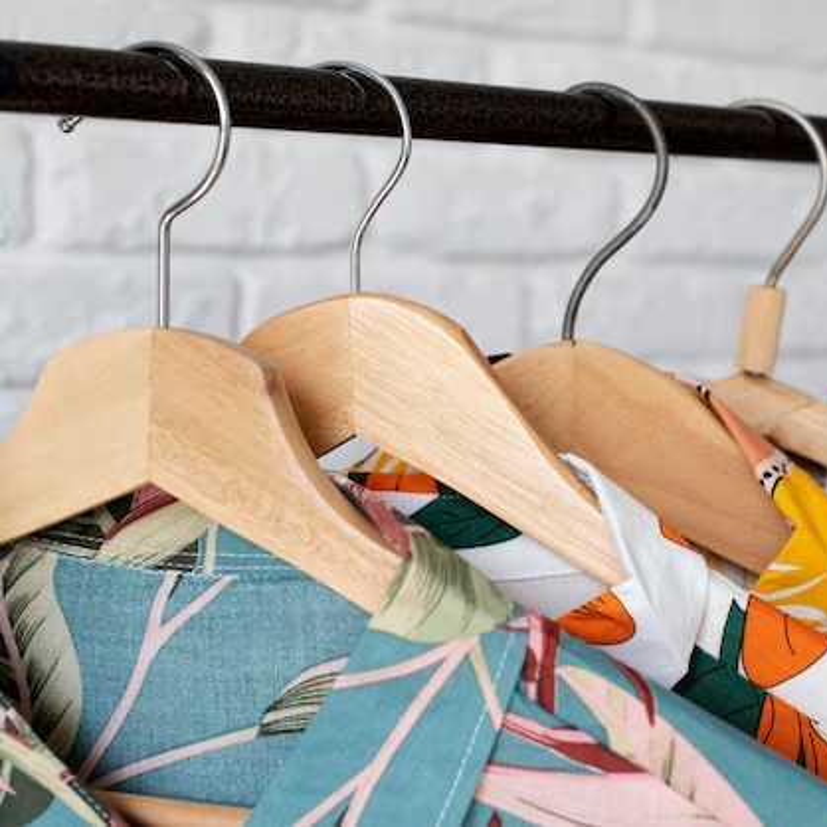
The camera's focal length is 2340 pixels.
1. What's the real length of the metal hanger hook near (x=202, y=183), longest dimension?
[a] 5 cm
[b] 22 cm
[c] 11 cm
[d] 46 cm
c
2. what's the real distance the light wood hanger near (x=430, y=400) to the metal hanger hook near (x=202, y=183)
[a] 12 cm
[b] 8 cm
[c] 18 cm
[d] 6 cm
a
